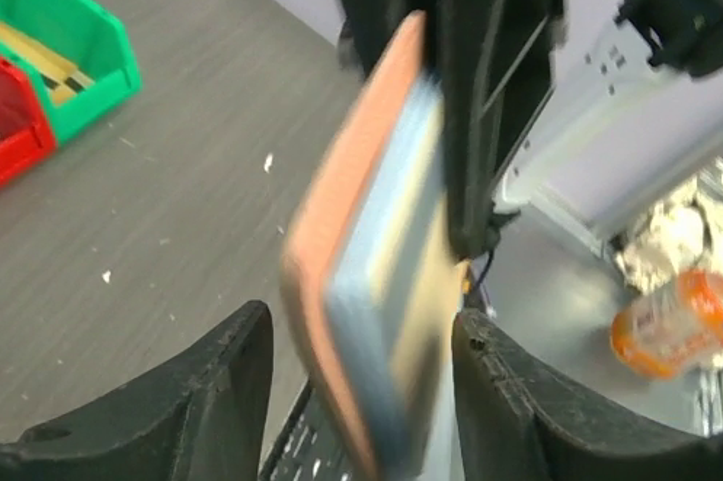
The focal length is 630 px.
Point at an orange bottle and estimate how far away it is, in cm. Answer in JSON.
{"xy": [680, 324], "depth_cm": 75.2}
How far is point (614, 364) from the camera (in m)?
0.812
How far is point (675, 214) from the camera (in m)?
0.950
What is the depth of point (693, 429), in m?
0.822
